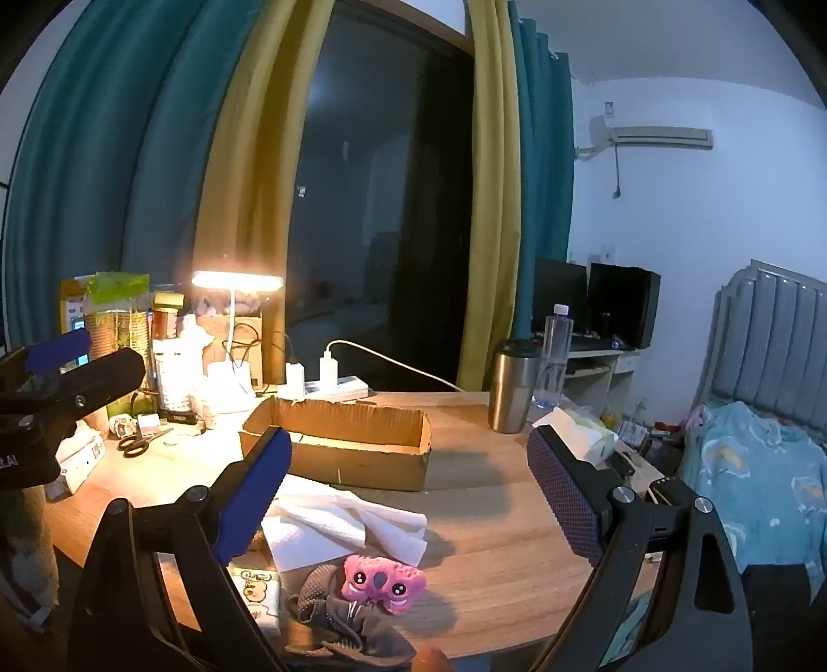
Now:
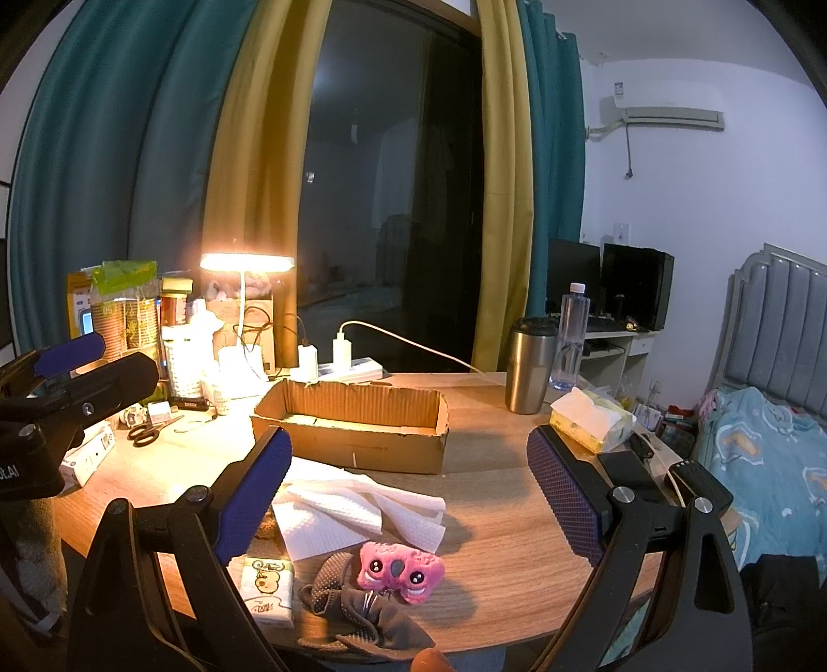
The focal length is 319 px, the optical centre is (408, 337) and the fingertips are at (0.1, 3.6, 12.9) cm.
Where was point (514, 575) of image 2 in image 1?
[494, 588]
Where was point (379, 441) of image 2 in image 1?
[363, 458]
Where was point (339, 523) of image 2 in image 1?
[324, 537]
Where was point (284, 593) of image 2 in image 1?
[271, 602]
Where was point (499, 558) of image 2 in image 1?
[479, 572]
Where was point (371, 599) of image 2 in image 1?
[355, 608]
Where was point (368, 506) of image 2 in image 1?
[352, 521]
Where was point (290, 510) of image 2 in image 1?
[277, 523]
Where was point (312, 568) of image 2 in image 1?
[299, 579]
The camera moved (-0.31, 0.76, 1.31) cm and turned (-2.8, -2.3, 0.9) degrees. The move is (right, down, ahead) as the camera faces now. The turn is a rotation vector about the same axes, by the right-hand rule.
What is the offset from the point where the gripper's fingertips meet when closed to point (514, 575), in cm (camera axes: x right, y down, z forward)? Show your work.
Match in image 1: (494, 588)
Lens distortion: too large to triangulate
Depth: about 23.0 cm
Right of the camera: about 10.1 cm
Down from the camera: about 22.7 cm
From the fingertips = (right, down, depth) - fingertips = (10.1, 22.7, 23.0) - (0.1, 3.6, 12.9) = (10.0, 19.1, 10.1) cm
Is that point where the fingertips would close? no
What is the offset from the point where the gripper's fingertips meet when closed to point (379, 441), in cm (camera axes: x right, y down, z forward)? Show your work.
Match in image 1: (363, 458)
Lens distortion: small
Without the rotation = (363, 458) rotated by (2.8, 2.3, -0.9) degrees = (378, 441)
Disparity in x = 378 - 379 = -1 px, too small to triangulate
Depth: about 36.9 cm
Right of the camera: about -3.5 cm
Down from the camera: about 12.4 cm
From the fingertips = (right, down, depth) - fingertips = (-3.5, 12.4, 36.9) - (0.1, 3.6, 12.9) = (-3.6, 8.8, 24.0) cm
Is that point where the fingertips would close? no
